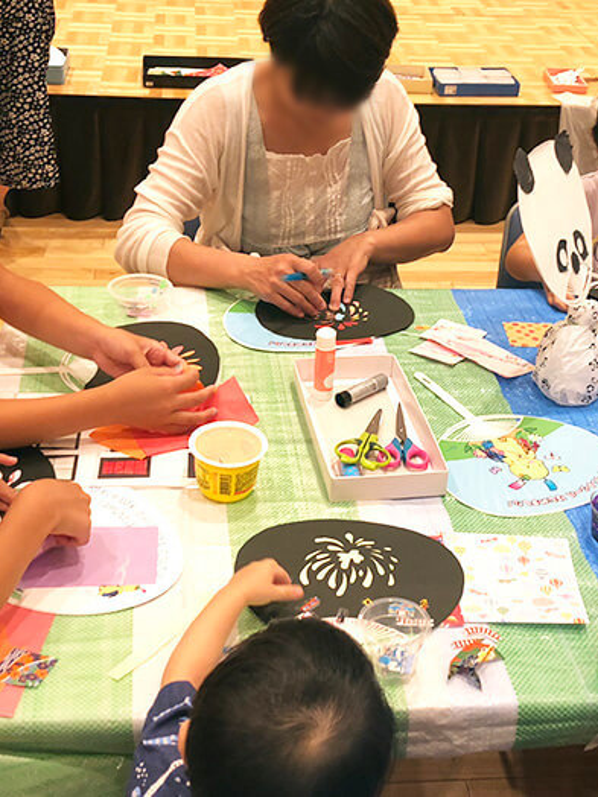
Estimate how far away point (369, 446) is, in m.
1.50
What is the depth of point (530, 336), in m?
1.98
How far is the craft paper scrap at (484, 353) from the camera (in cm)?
186.5
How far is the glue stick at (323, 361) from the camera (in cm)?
166.5
